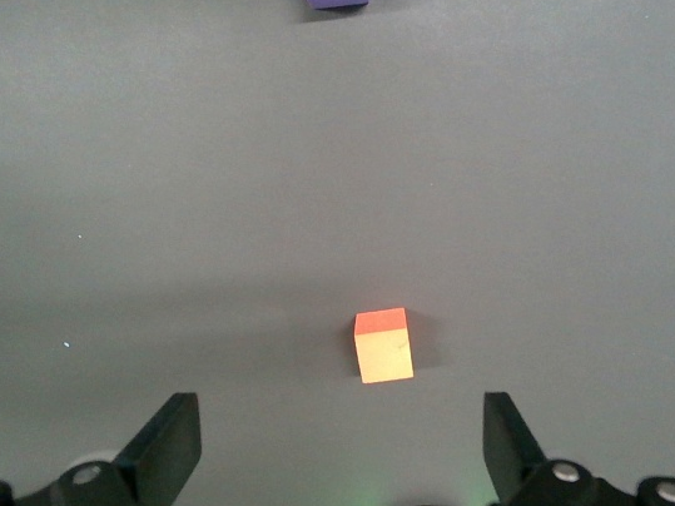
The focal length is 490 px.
Determine whether the point at (x=83, y=392) or the point at (x=296, y=55) is closer to the camera. Answer in JSON.
=> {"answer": "point at (x=296, y=55)"}
Determine whether the point at (x=276, y=65) or the point at (x=112, y=438) is closer to the camera. Answer in JSON.
=> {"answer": "point at (x=276, y=65)"}
What depth would a depth sensor at the camera report for the point at (x=663, y=372)? (in inches) Answer in JSON.
=> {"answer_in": 23.4}
The point at (x=521, y=367) closer than 11 in to the lens? Answer in JSON.
=> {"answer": false}
